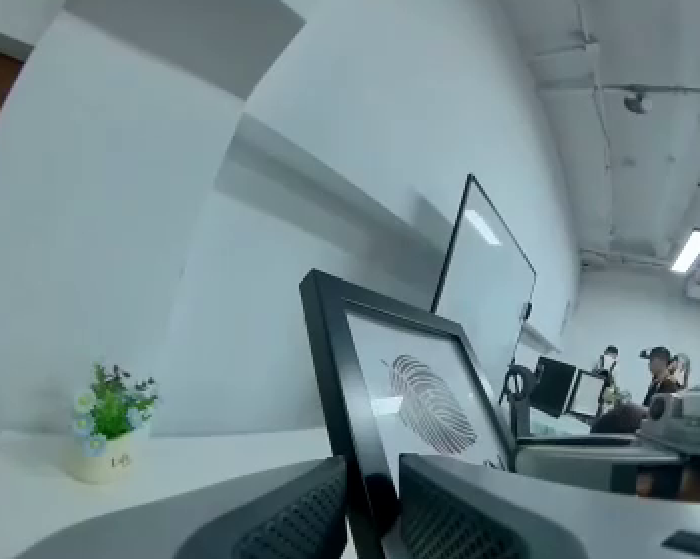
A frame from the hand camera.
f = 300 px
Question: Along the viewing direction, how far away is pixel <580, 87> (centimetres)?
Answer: 166.7 centimetres from the camera.

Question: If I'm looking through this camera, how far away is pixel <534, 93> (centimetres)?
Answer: Depth: 188.0 centimetres.

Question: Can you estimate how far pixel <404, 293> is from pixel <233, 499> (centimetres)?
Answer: About 130.2 centimetres, straight-line.

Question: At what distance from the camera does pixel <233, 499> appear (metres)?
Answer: Pixel <233, 499> sits about 0.070 metres away.

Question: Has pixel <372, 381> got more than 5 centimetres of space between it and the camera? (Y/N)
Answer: Y

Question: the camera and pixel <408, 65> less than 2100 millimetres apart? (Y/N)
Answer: Y

